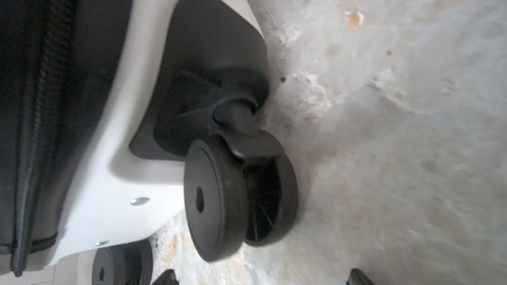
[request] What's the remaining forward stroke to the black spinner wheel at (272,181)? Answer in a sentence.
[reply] In the gripper's forward direction, the gap from the tips to the black spinner wheel at (272,181) measures 3.5 centimetres.
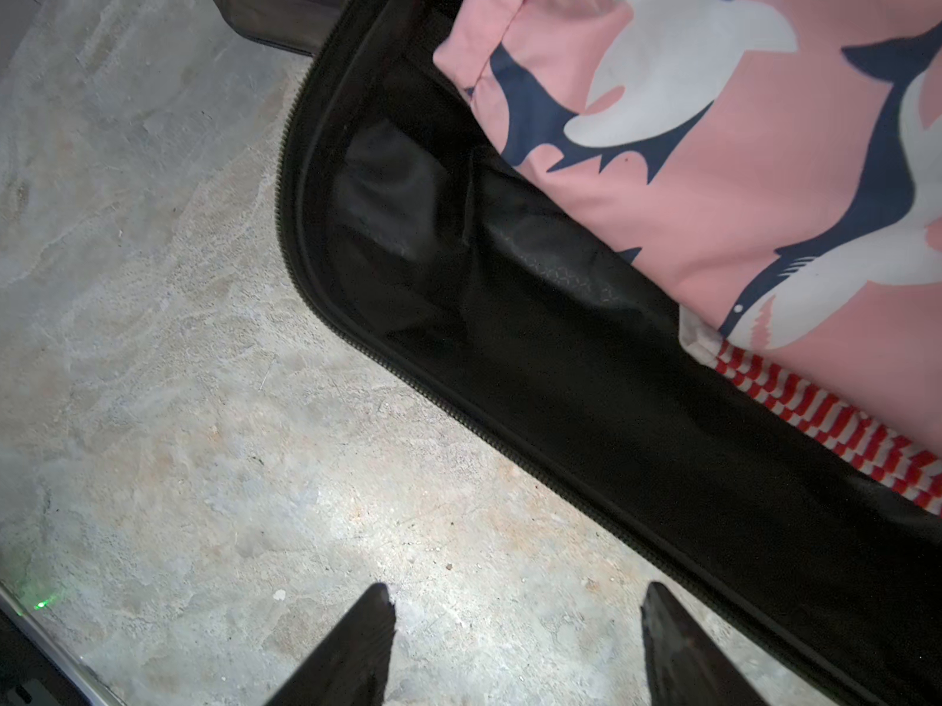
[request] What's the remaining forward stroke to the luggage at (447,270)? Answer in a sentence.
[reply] In the gripper's forward direction, the gap from the tips to the luggage at (447,270) measures 13.7 centimetres.
